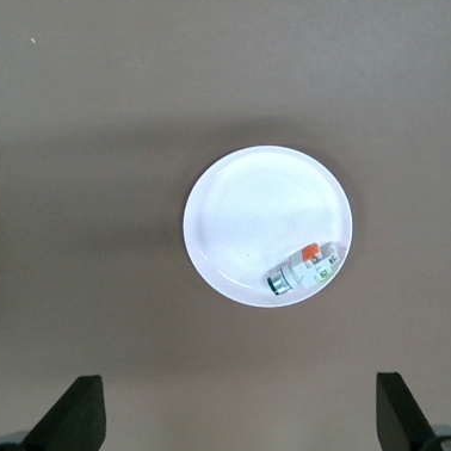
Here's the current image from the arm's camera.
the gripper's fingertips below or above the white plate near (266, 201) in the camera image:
below
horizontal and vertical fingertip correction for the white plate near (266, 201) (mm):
right 9, up 34
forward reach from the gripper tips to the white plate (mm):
351
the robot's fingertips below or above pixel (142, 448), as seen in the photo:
above
